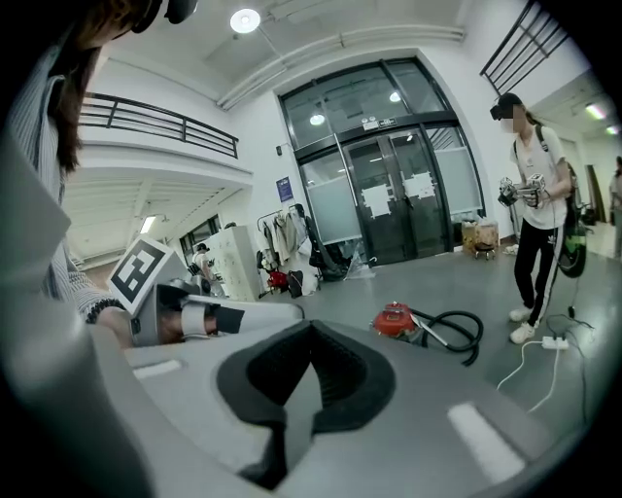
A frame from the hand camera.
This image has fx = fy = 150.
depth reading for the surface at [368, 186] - 257 centimetres.
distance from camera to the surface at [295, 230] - 245 centimetres.
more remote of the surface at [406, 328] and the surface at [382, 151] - The surface at [382, 151].
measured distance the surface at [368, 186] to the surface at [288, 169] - 161 centimetres.
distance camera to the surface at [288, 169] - 271 centimetres.
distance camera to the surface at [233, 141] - 286 centimetres.
